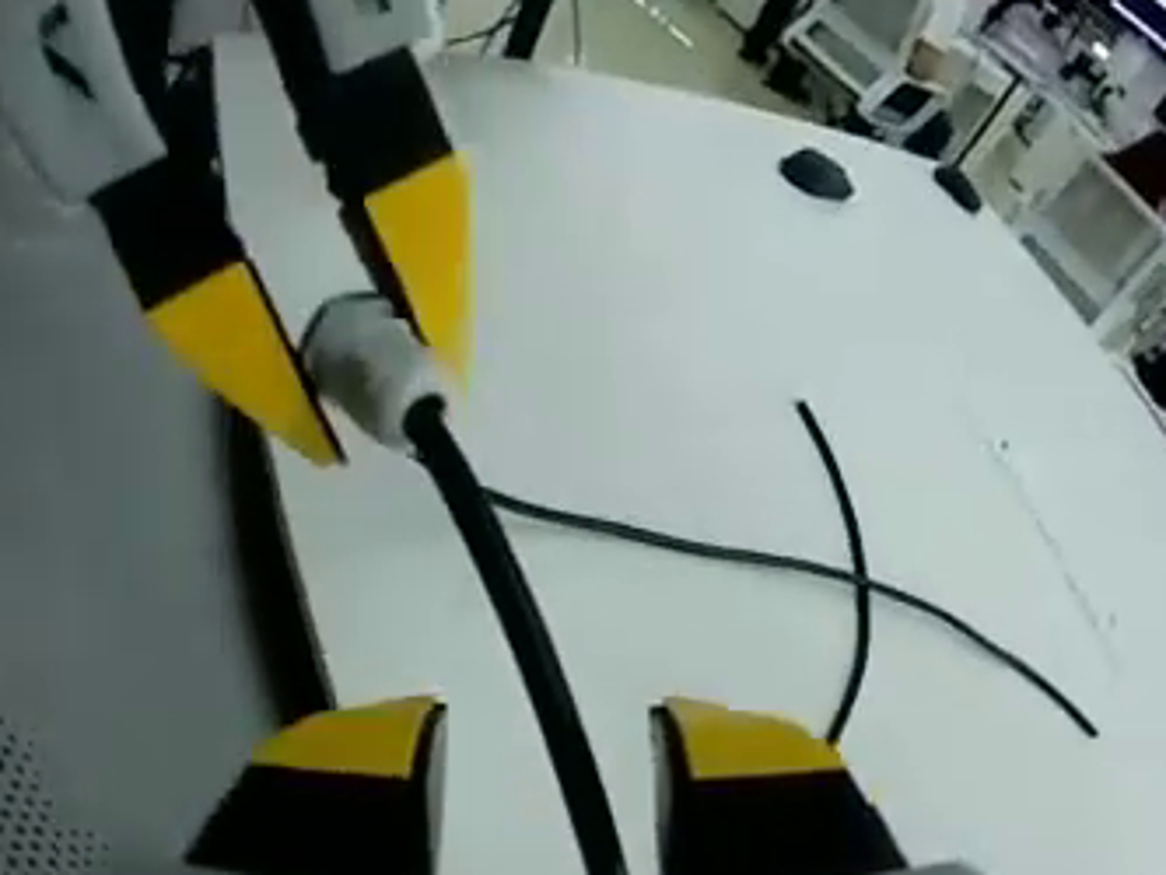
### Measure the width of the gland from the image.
0.7 inches

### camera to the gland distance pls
4.8 inches

